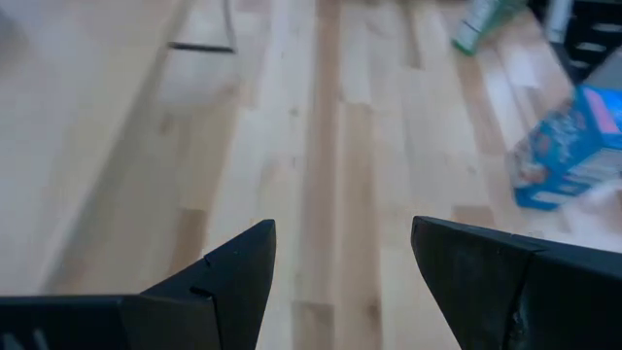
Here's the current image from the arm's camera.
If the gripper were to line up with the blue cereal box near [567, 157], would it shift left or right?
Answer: Right.
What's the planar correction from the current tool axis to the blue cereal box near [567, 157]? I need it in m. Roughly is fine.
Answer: It's 0.23 meters right and 0.03 meters down in the gripper's frame.
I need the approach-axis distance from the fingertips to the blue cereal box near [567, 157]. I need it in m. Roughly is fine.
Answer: Looks like 0.19 meters.
